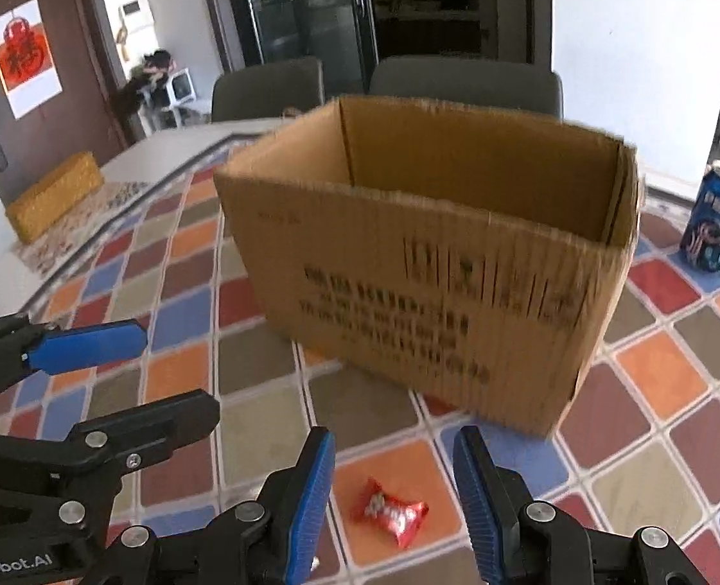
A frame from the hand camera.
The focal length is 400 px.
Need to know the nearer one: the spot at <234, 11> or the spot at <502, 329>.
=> That would be the spot at <502, 329>.
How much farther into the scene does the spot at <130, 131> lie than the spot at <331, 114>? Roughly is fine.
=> I'd say 1656 mm.
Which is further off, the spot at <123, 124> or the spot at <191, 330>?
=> The spot at <123, 124>, it's more distant.
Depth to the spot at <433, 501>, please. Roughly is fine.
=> It's about 208 mm away.
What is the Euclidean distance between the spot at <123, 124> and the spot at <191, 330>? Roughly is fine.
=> Approximately 2309 mm.
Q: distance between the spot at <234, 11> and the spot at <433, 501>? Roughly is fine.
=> My estimate is 2179 mm.
